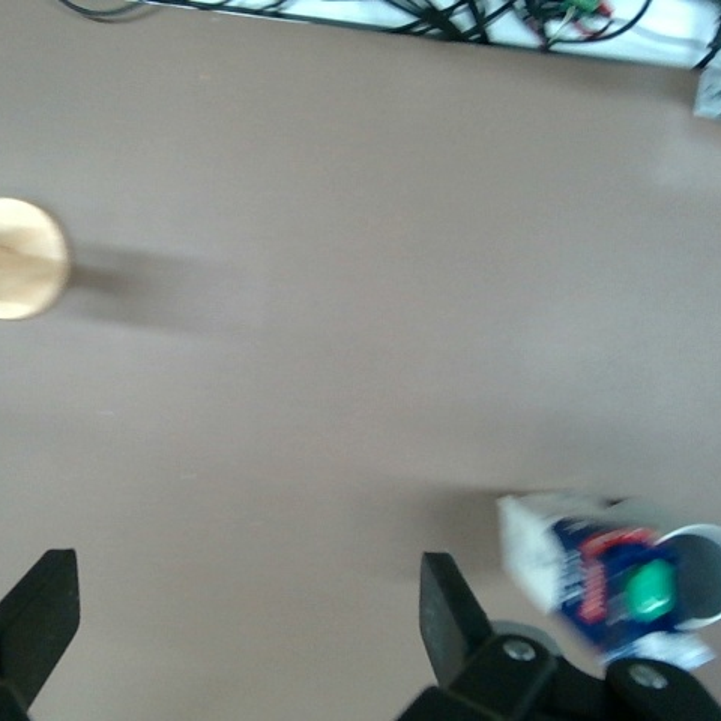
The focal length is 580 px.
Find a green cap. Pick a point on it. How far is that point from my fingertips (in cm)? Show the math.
Where the fingertips would meet: at (249, 587), depth ≈ 16.4 cm
Green cap: at (649, 589), depth ≈ 39.0 cm
Forward = object depth − fingertip depth = 39.0 − 16.4 = 22.6 cm
Right of the fingertips ≈ 25.7 cm
Down from the fingertips ≈ 8.8 cm
Total distance = √(forward² + right² + down²) = √(22.6² + 25.7² + 8.8²) = 35.3 cm
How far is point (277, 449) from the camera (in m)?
0.591
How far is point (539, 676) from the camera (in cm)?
9.7
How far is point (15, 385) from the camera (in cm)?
60.8
